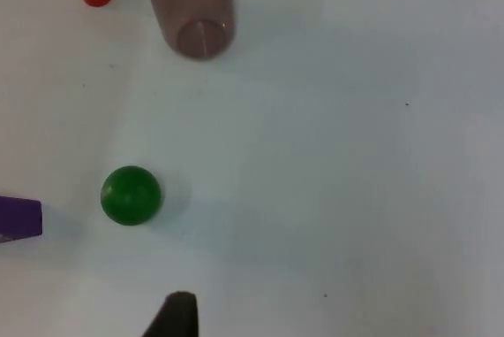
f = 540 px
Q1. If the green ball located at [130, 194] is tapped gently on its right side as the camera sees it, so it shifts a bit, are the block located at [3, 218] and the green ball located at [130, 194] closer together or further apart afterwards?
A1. closer together

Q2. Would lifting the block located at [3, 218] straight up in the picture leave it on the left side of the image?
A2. yes

